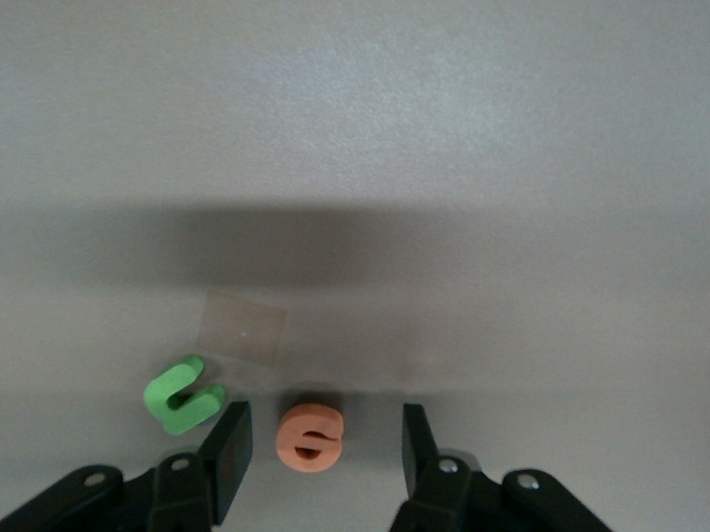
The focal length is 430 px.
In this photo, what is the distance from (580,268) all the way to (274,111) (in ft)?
0.410

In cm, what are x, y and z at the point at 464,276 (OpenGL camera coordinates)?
(3.9, -0.3, -15.9)

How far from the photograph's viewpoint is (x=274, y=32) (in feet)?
0.462

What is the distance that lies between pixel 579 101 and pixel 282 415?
0.159 meters

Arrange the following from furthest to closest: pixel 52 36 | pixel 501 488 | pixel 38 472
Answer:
pixel 38 472, pixel 52 36, pixel 501 488

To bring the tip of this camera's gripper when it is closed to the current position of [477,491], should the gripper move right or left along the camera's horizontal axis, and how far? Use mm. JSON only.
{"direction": "right", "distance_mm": 42}

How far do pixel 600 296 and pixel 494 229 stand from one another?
50 millimetres

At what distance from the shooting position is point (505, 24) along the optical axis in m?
0.143

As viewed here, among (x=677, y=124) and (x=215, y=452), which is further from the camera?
(x=677, y=124)

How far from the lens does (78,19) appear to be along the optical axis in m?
0.138

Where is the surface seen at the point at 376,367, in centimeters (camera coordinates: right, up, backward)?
(0.7, -3.8, -16.5)

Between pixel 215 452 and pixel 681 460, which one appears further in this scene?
pixel 681 460

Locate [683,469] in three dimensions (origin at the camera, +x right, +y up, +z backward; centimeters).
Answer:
(13.7, -8.5, -17.8)

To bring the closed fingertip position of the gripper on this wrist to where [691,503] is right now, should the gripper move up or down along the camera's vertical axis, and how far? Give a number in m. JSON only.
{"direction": "down", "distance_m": 0.041}

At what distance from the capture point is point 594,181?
154mm

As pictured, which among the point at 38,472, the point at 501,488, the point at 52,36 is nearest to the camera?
the point at 501,488

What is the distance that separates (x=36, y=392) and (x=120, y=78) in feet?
0.400

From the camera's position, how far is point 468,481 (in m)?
0.107

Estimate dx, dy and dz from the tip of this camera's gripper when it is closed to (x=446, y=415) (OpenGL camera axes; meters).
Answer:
(0.046, 0.001, -0.006)

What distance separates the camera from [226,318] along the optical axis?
16.0 centimetres

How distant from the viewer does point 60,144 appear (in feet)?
0.478

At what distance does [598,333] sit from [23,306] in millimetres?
217

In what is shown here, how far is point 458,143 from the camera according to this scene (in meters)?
0.150

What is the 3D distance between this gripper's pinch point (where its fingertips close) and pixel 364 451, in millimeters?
22

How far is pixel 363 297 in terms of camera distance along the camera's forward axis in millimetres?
160

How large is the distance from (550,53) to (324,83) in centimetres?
7.8

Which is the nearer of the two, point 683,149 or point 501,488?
point 501,488
